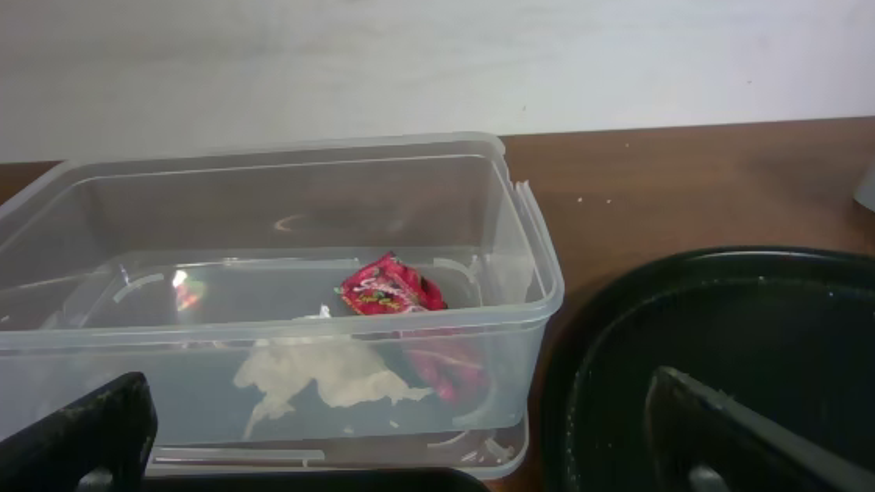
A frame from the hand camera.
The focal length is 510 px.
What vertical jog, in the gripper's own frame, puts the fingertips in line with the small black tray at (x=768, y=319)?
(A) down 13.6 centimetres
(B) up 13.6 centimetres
(A) down 13.6 centimetres
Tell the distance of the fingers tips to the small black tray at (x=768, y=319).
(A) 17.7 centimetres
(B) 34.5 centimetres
(B) 34.5 centimetres
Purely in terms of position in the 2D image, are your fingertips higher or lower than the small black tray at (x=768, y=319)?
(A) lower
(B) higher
(A) lower
